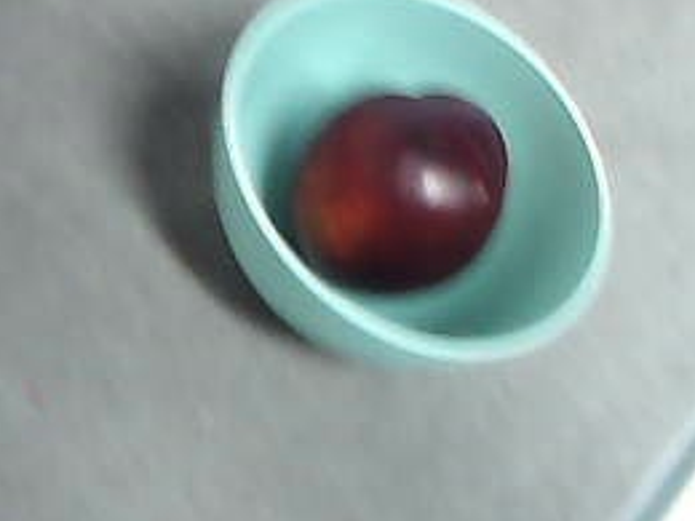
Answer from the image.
estimated depth of the dark maroon plum at (x=399, y=191): 33.6 centimeters
point (x=351, y=450) depth estimate: 35.6 centimeters
foreground pick, point (x=14, y=337) vs point (x=605, y=471): Point (x=14, y=337)
point (x=348, y=423) distance from viewpoint: 35.9 centimeters
depth to point (x=1, y=97): 35.7 centimeters
